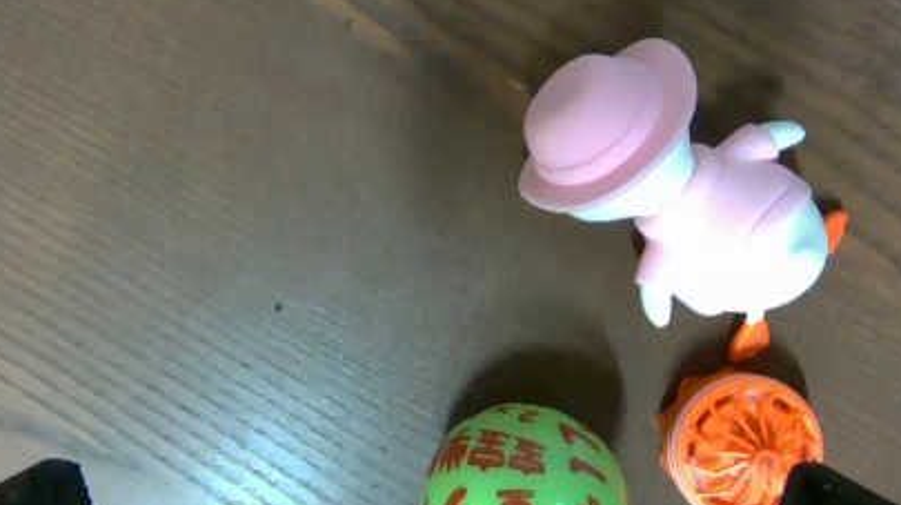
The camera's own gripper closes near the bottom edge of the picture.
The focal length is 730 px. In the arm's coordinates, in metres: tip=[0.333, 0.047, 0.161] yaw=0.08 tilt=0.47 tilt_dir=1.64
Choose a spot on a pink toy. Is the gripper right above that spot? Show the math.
Pink toy: at (741, 241)
Where the gripper would land: (409, 343)
Error right in the picture ~ 0.102 m
Error up in the picture ~ 0.038 m
Picture right, in the arm's axes = (cos(yaw), sin(yaw)) = (cos(0.08), sin(0.08)) = (0.997, 0.080)
Picture up, in the arm's axes = (-sin(yaw), cos(yaw)) = (-0.080, 0.997)
Move = error right * picture right + error up * picture up = 0.102 * (0.997, 0.080) + 0.038 * (-0.080, 0.997) = (0.099, 0.046) m
Goal = tip + move = (0.333, 0.047) + (0.099, 0.046) = (0.432, 0.093) m
Distance to move = sqrt(0.099**2 + 0.046**2) = 0.109 m
Lined up (within 0.02 m)? 0.109 >= 0.02, so no
